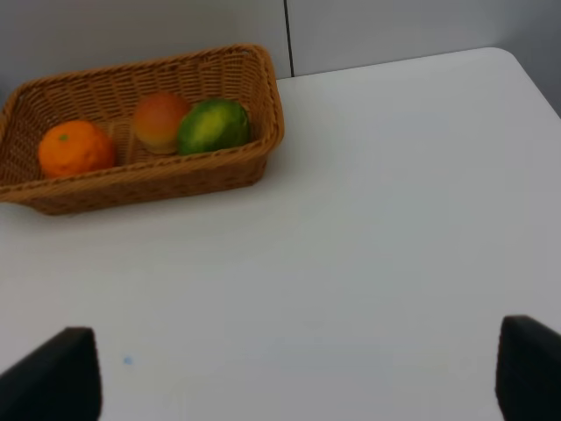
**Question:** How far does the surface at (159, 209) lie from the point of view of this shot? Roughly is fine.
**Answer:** The estimated depth of the surface at (159, 209) from the camera is 54 centimeters.

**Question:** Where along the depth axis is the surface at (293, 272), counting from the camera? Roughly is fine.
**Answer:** Looking through the camera, the surface at (293, 272) is about 46 centimeters away.

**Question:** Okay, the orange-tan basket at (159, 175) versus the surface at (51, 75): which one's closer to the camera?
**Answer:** Of the orange-tan basket at (159, 175) and the surface at (51, 75), nearest the camera position is the orange-tan basket at (159, 175).

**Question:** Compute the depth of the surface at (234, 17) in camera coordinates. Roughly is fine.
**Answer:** The distance from the camera to the surface at (234, 17) is 60 centimeters.

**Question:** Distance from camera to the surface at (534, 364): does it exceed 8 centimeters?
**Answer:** Yes.

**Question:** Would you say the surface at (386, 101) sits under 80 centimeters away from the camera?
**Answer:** Yes.

